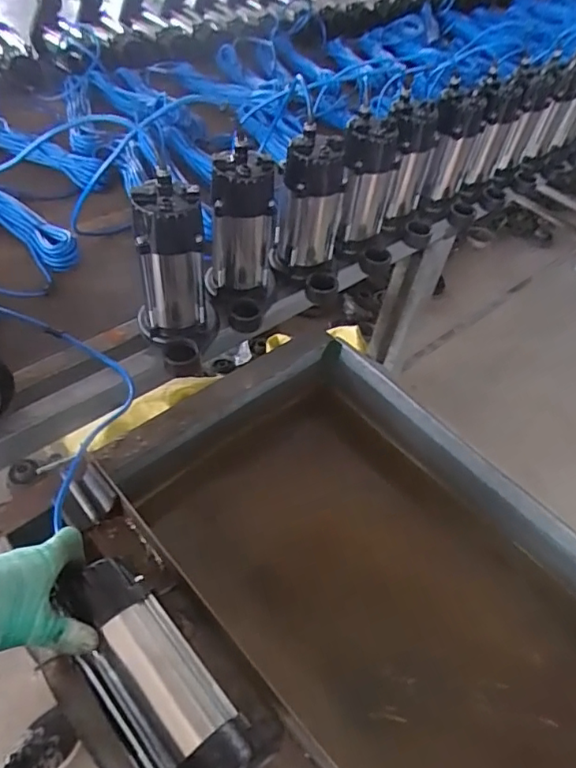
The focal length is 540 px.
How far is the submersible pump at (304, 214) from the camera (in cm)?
87.3
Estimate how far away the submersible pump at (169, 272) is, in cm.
74.0
